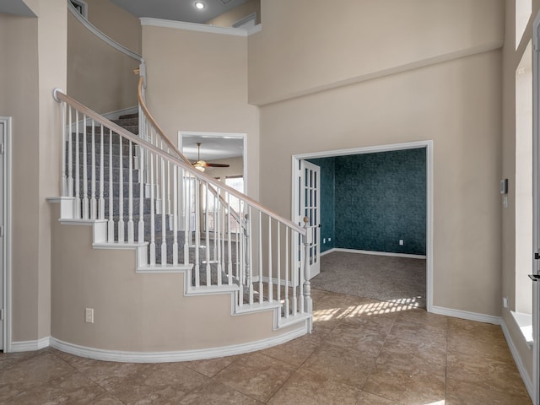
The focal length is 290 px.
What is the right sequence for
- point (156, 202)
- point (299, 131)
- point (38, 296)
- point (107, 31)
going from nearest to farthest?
1. point (38, 296)
2. point (156, 202)
3. point (299, 131)
4. point (107, 31)

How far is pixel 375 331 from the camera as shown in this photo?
291cm

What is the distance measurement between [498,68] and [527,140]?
1143 mm

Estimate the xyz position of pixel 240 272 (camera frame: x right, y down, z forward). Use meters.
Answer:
(-0.25, 0.61, 2.50)

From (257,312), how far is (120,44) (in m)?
5.53

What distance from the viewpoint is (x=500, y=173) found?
9.82 feet

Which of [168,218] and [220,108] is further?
[220,108]

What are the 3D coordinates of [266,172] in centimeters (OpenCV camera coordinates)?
(-6, -48, 466)

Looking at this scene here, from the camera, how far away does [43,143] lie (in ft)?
8.37

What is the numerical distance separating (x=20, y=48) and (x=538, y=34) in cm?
388

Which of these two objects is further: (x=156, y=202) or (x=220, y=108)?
(x=220, y=108)

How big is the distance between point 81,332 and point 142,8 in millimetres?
6381

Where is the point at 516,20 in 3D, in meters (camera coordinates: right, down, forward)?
(2.05, -1.51, 2.41)

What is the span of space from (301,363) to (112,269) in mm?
1699

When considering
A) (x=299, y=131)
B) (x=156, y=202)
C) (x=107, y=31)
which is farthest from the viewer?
(x=107, y=31)

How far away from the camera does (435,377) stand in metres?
2.13

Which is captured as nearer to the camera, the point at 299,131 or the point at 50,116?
the point at 50,116

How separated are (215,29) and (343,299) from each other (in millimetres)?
4424

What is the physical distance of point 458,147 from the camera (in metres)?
3.20

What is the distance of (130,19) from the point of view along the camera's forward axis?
603cm

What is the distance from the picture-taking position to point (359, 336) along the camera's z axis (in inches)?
110

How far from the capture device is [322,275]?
513 centimetres

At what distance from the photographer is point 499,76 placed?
3004 mm
